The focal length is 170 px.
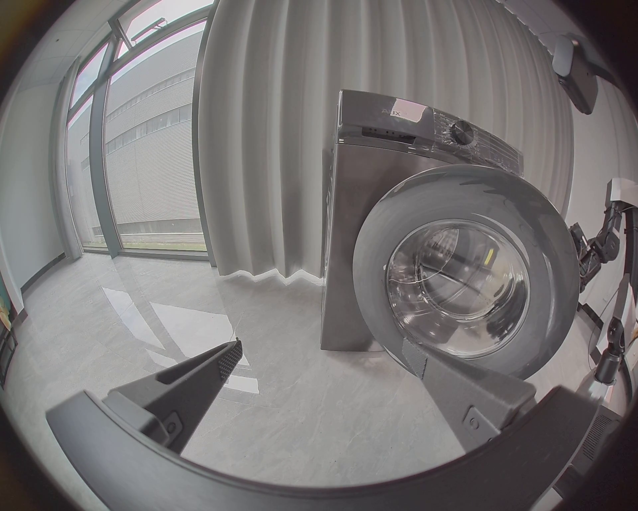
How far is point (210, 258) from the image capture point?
3.734 feet

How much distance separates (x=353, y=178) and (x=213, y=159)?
2.763ft

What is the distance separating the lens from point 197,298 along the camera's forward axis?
0.876 meters

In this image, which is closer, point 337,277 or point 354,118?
point 354,118

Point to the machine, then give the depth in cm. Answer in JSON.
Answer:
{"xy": [359, 199], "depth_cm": 38.1}

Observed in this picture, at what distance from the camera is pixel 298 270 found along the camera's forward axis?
114.4 centimetres

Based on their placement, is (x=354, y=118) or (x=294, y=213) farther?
(x=294, y=213)

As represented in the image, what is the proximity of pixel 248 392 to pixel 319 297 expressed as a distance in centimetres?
59.7

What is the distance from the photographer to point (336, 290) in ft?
1.644

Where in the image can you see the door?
(465, 278)

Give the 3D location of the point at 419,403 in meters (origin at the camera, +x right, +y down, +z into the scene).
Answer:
(0.361, 0.529, 0.445)

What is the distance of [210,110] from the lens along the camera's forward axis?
2.113 feet

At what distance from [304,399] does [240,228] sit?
90.7 centimetres

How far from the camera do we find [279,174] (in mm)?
812

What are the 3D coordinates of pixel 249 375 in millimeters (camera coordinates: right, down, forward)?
(-259, 446, 543)

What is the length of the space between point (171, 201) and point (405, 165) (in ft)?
4.843

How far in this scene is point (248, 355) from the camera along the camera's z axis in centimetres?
61.9

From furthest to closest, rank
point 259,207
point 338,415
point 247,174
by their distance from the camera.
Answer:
point 259,207
point 247,174
point 338,415

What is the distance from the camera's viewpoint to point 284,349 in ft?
2.170
